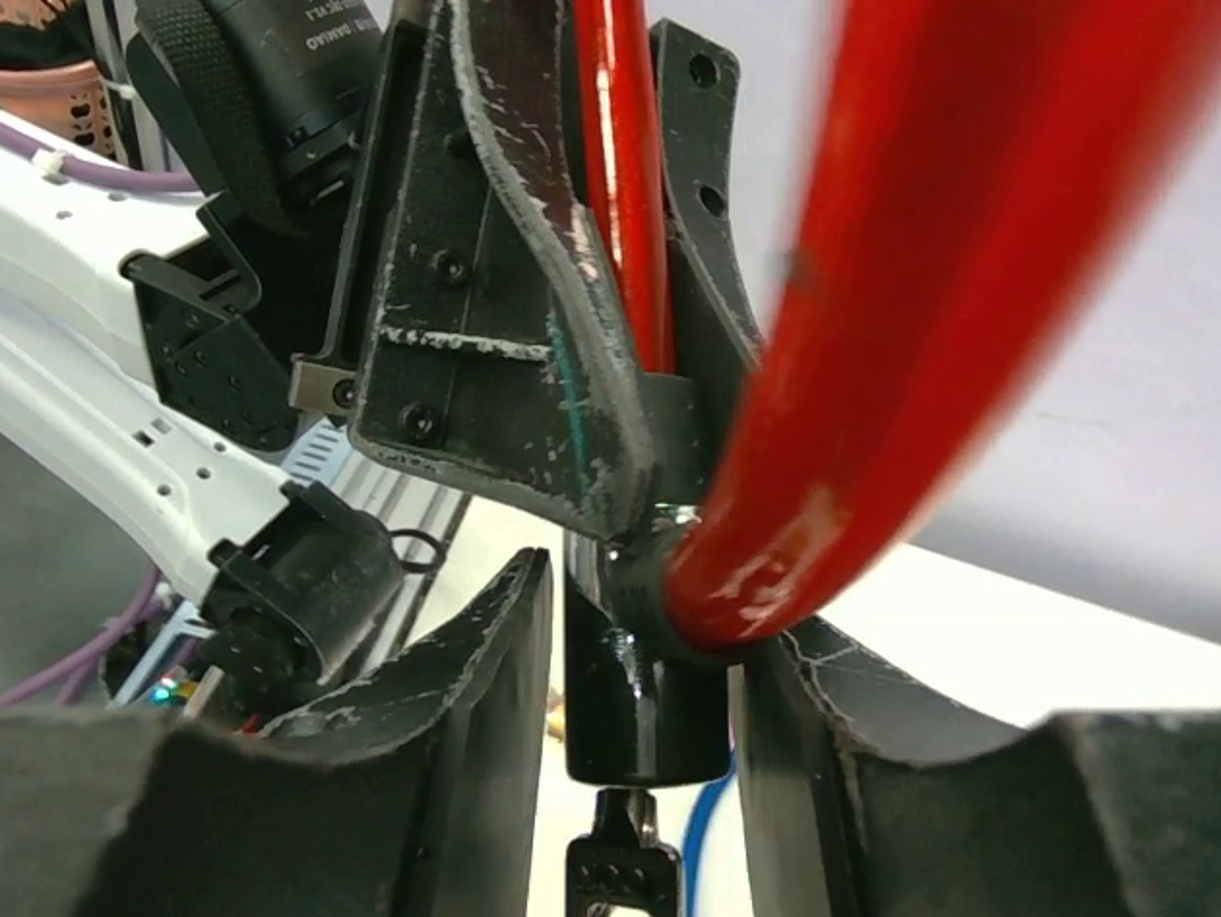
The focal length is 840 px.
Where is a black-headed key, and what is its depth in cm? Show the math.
Pixel: (621, 873)
Opposite edges: (566, 859), (679, 859)
Size in pixels = 679 - 566 = 113 px
Physical size ~ 1.6 cm
Depth = focal length * physical size / size in pixels = 840 * 1.6 / 113 = 11.9 cm
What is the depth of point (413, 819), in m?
0.062
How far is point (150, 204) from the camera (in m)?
0.302
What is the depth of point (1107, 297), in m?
0.576
